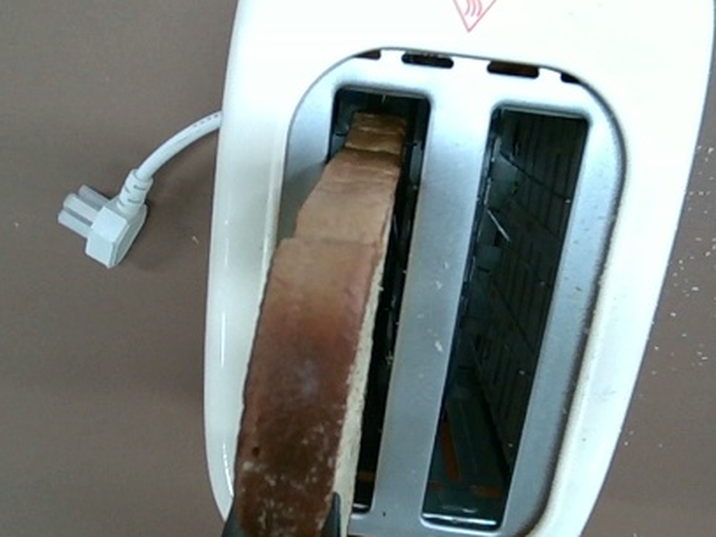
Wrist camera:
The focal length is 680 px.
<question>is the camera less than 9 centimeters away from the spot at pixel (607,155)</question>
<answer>nope</answer>
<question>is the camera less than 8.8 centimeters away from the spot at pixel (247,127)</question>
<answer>nope</answer>
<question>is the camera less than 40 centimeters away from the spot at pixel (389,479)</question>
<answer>yep</answer>
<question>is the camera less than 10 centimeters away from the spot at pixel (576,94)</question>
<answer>nope</answer>
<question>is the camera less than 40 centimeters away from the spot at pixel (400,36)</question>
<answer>yep</answer>
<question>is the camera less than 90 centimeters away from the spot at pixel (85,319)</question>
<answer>yep</answer>
